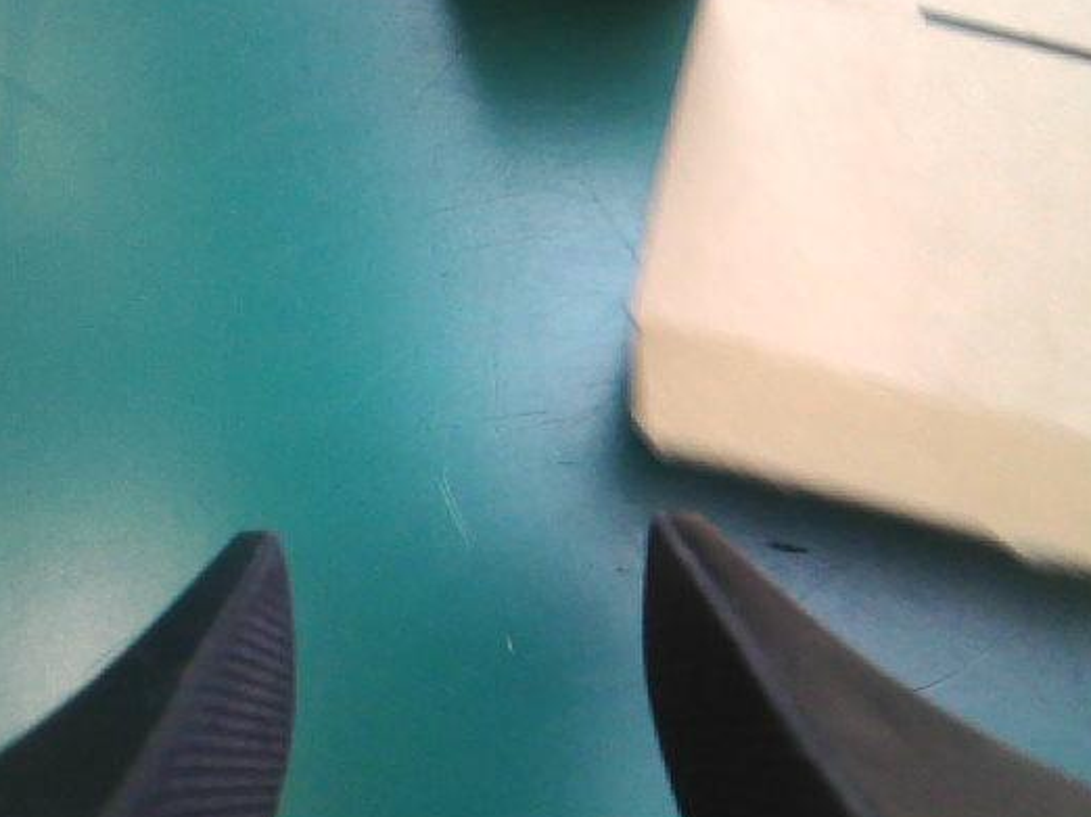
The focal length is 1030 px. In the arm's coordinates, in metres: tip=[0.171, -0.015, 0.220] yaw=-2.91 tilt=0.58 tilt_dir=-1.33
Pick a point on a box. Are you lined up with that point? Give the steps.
Box: at (901, 255)
Going straight down, the gripper lands at: (467, 576)
Error right in the picture ≈ 0.121 m
Error up in the picture ≈ 0.082 m
Picture right, in the arm's axes = (cos(yaw), sin(yaw)) = (cos(-2.91), sin(-2.91)) = (-0.973, -0.230)
Picture up, in the arm's axes = (-sin(yaw), cos(yaw)) = (0.230, -0.973)
Move = error right × picture right + error up × picture up = 0.121 × (-0.973, -0.230) + 0.082 × (0.230, -0.973) = (-0.099, -0.108) m
Target = tip + move = (0.171, -0.015) + (-0.099, -0.108) = (0.072, -0.123) m
Length of the move = √((-0.099)² + (-0.108)²) = 0.147 m
Lined up (within 0.02 m)? 0.147 ≥ 0.02, so no
